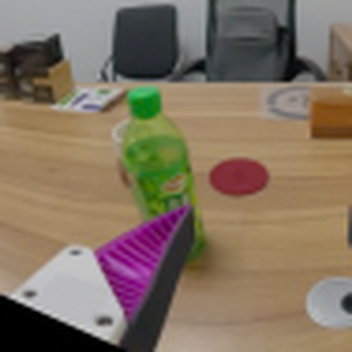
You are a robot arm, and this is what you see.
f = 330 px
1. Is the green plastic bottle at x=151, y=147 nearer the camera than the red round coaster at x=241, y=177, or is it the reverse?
The green plastic bottle is closer to the camera.
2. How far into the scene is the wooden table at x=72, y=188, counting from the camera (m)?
Close to 0.525 metres.
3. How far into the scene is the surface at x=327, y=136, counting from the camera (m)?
Estimated at 0.537 metres.
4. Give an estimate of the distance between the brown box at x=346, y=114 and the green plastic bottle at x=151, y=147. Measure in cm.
The distance is about 38.3 centimetres.
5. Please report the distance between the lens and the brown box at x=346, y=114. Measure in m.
Its depth is about 0.500 metres.
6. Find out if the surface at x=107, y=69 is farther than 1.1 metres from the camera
Yes
